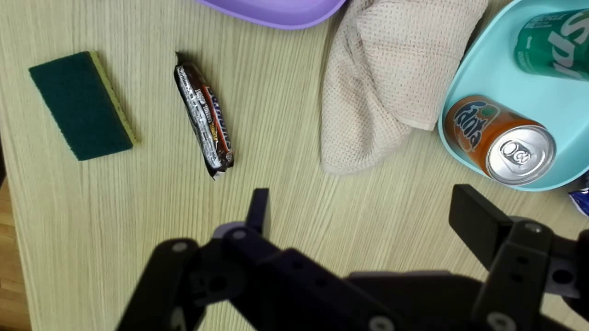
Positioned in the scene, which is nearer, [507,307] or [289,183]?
[507,307]

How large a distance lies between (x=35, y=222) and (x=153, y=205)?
165mm

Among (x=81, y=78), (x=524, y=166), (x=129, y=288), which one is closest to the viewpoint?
(x=524, y=166)

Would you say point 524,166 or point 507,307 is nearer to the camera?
point 507,307

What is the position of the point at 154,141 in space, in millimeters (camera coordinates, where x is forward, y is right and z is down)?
(395, -168, -24)

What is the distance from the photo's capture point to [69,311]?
504 millimetres

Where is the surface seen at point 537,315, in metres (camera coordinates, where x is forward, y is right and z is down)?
(0.071, 0.051, 0.033)

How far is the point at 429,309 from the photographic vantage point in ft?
0.27

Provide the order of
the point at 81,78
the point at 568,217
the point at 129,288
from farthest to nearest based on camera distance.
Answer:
the point at 129,288
the point at 568,217
the point at 81,78

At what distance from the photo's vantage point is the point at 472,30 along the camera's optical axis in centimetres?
30.6

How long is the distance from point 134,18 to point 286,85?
17.0 centimetres

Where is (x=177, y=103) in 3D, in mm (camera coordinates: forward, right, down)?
(376, -135, -66)

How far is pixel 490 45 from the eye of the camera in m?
0.34

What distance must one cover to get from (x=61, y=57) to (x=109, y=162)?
12.5cm

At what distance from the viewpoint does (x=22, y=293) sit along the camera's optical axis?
1.48m

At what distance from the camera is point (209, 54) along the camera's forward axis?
0.35 m

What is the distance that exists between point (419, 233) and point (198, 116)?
0.30 metres

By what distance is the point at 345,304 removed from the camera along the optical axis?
7.4 centimetres

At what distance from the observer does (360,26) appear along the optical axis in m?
0.27

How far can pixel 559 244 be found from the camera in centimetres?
11.1

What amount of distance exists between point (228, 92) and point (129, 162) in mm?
154

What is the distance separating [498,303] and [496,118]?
25.4 centimetres
